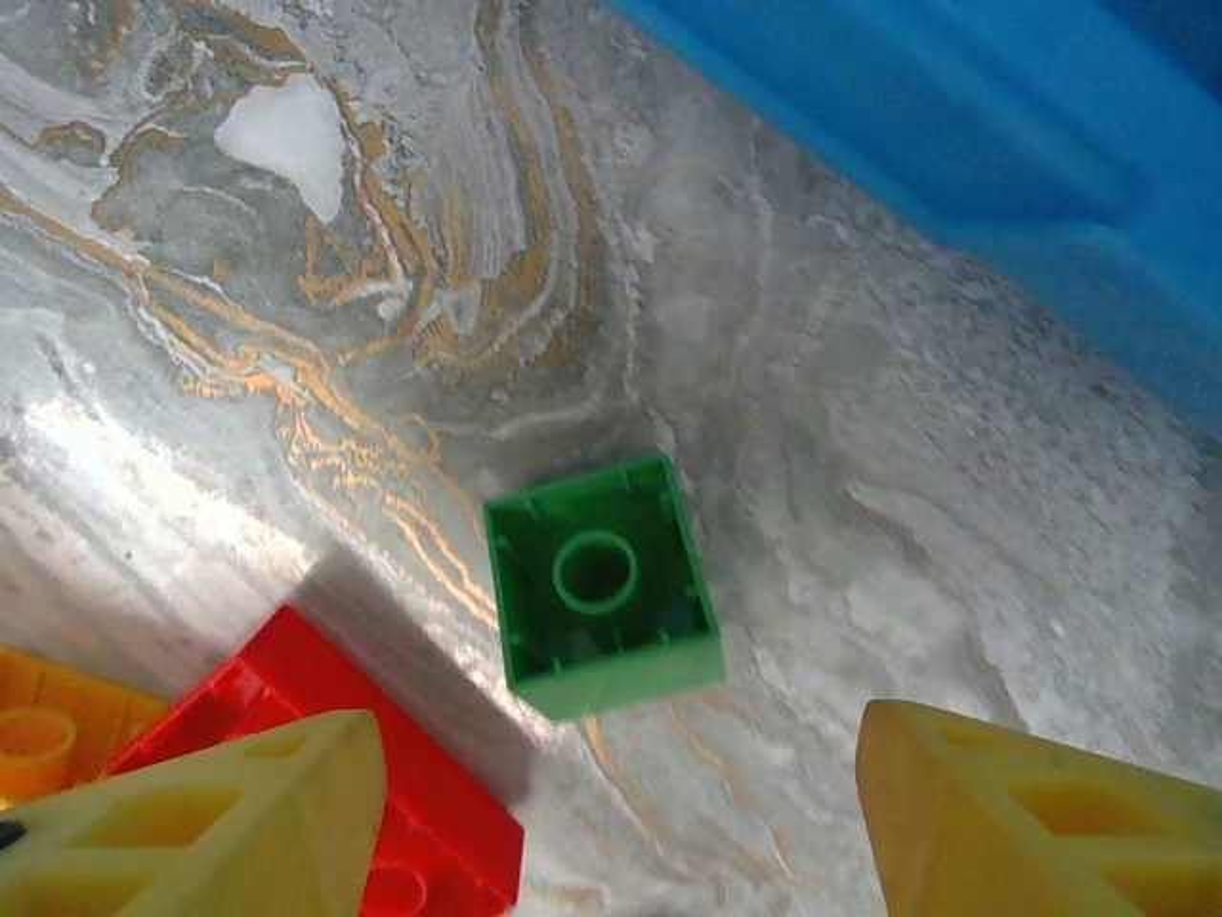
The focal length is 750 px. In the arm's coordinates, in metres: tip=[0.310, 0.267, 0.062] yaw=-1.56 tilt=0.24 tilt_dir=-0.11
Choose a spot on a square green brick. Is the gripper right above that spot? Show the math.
Square green brick: at (602, 612)
Spot straight below the gripper: (617, 674)
Error right in the image ≈ -0.002 m
Error up in the image ≈ 0.007 m
Image right, in the arm's axes = (cos(yaw), sin(yaw)) = (cos(-1.56), sin(-1.56)) = (0.011, -1.000)
Image up, in the arm's axes = (-sin(yaw), cos(yaw)) = (1.000, 0.011)
Move = error right * image right + error up * image up = -0.002 * (0.011, -1.000) + 0.007 * (1.000, 0.011) = (0.007, 0.002) m
New position = tip + move = (0.310, 0.267) + (0.007, 0.002) = (0.317, 0.269) m
Length of the move = sqrt(0.007^2 + 0.002^2) = 0.007 m
Lined up (within 0.02 m)? 0.007 < 0.02, so yes
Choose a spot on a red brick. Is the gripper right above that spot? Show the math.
Red brick: at (438, 807)
Spot straight below the gripper: (617, 674)
Error right in the image ≈ -0.030 m
Error up in the image ≈ -0.031 m
Image right, in the arm's axes = (cos(yaw), sin(yaw)) = (cos(-1.56), sin(-1.56)) = (0.011, -1.000)
Image up, in the arm's axes = (-sin(yaw), cos(yaw)) = (1.000, 0.011)
Move = error right * image right + error up * image up = -0.030 * (0.011, -1.000) + (-0.031) * (1.000, 0.011) = (-0.031, 0.030) m
New position = tip + move = (0.310, 0.267) + (-0.031, 0.030) = (0.279, 0.297) m
Length of the move = sqrt((-0.031)^2 + 0.030^2) = 0.043 m
Lined up (within 0.02 m)? 0.043 >= 0.02, so no
